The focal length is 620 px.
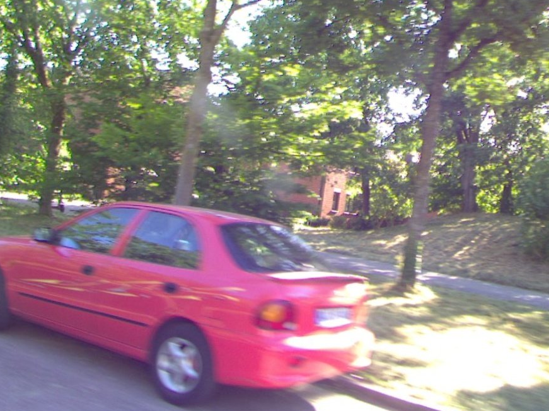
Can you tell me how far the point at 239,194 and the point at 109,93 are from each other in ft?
11.8

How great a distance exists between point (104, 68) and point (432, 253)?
38.8 feet

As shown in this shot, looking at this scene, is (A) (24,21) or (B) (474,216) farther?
(B) (474,216)

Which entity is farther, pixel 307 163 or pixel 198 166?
pixel 307 163

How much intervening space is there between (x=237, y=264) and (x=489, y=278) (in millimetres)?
14082

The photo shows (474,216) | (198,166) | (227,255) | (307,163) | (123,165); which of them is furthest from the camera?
(474,216)

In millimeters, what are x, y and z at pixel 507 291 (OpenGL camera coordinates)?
(6069, -2151, -15607)

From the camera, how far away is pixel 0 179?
1807 centimetres

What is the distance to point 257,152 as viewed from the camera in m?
14.6

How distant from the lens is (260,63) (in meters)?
13.4

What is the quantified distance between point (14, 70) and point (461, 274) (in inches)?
548

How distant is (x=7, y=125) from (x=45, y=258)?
14.0m

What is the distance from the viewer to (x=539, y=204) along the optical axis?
56.1 ft

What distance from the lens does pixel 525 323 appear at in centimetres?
959

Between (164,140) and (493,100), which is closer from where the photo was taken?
(164,140)

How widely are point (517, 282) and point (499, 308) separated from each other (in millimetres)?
5938

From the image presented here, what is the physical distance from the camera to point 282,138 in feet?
43.1

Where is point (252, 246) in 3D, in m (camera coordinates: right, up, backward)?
(-0.15, -0.30, -4.75)

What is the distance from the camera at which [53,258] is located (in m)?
5.55

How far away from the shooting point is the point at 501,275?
1717 centimetres

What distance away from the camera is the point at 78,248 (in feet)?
19.3

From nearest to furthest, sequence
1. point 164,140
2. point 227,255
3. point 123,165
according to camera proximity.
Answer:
point 227,255 → point 164,140 → point 123,165

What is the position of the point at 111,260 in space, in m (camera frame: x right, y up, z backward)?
(-1.28, -0.42, -5.22)
